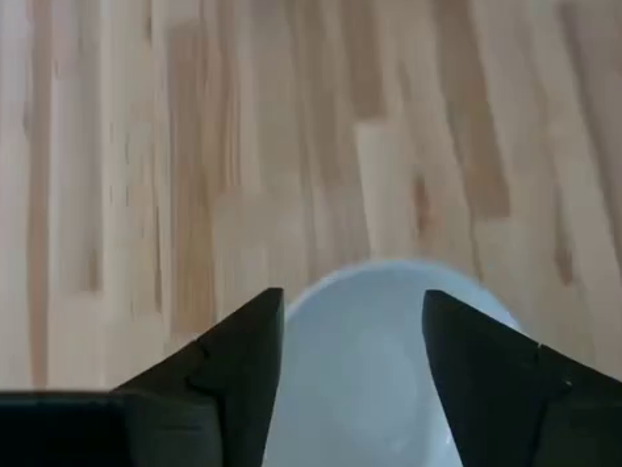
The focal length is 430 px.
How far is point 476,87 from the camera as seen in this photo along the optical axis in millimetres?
398

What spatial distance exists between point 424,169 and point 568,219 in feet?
0.45

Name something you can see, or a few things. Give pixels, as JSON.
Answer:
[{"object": "top white bowl", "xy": [359, 379]}]

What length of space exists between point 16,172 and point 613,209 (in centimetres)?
52.8

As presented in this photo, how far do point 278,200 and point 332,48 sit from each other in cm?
15.8

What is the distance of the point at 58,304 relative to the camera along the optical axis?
1.137 ft

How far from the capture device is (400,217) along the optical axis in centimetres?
37.0

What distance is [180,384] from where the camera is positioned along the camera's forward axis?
2.43 inches

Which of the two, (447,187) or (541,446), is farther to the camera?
(447,187)

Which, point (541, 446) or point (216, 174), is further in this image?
point (216, 174)

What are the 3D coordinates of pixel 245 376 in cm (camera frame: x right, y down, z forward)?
(-1.1, 2.4, 7.3)

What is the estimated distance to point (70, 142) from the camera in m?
0.38

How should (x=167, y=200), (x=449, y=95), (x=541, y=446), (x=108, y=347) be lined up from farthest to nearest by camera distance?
(x=449, y=95) > (x=167, y=200) > (x=108, y=347) > (x=541, y=446)

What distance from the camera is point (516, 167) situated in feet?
1.25

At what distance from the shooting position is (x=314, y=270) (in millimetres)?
358

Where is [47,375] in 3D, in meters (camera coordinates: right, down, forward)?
(-0.206, 0.111, 0.335)

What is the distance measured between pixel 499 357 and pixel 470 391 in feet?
0.04

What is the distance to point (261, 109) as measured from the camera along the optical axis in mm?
387
